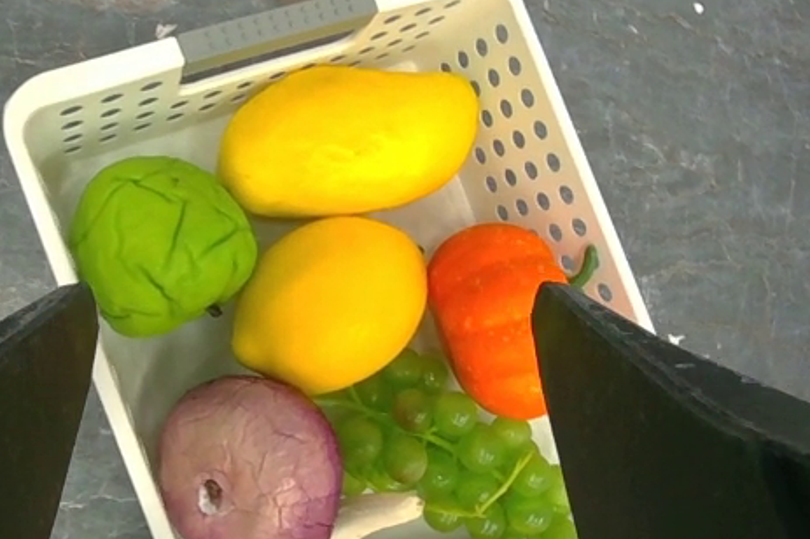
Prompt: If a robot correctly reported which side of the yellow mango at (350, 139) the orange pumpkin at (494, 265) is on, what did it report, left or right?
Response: right

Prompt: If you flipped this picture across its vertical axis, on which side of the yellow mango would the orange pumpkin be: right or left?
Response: left

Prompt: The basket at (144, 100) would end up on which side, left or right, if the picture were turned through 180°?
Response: right

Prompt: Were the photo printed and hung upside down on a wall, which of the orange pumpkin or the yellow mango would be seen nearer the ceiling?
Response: the orange pumpkin

